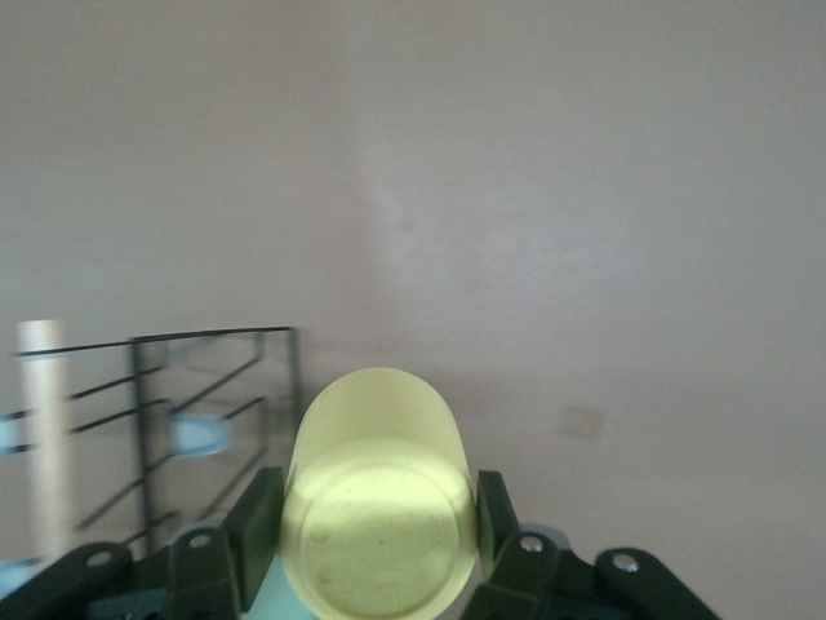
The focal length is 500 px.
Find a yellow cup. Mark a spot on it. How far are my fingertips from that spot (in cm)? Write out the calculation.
Where the fingertips would meet: at (383, 494), depth ≈ 16.4 cm
Yellow cup: at (380, 513), depth ≈ 13.3 cm
Ahead = object depth − fingertip depth = 13.3 − 16.4 = -3.1 cm
Right of the fingertips ≈ 0.1 cm
Down from the fingertips ≈ -0.6 cm
Distance = √(ahead² + right² + down²) = √((-3.1)² + 0.1² + (-0.6)²) = 3.2 cm
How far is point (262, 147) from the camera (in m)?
0.394
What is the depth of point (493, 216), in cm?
38.3
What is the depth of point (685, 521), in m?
0.374
